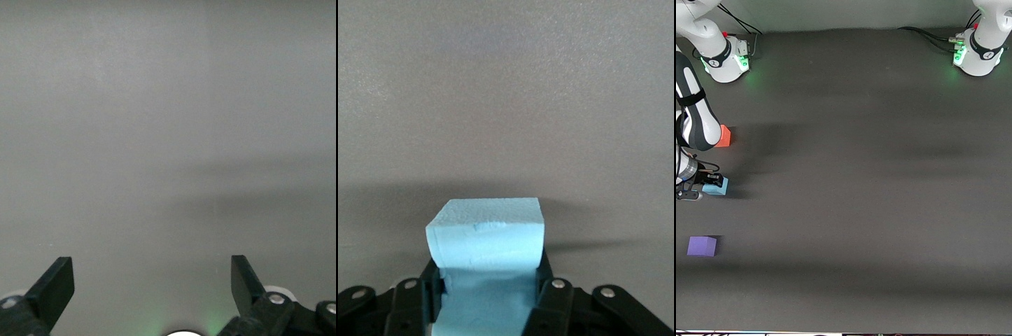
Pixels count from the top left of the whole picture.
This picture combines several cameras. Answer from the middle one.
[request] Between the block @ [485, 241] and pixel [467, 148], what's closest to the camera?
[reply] Pretty sure it's the block @ [485, 241].
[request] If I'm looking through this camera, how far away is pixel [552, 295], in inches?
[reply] Depth: 4.3 in.
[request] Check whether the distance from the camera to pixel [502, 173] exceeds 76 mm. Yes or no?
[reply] yes
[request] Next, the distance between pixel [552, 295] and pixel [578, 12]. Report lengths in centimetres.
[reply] Close to 15.8 cm.
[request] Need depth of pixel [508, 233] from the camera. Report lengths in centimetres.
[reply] The camera is 12.8 cm from pixel [508, 233].
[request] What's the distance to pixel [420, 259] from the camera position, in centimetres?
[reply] Depth: 19.1 cm.
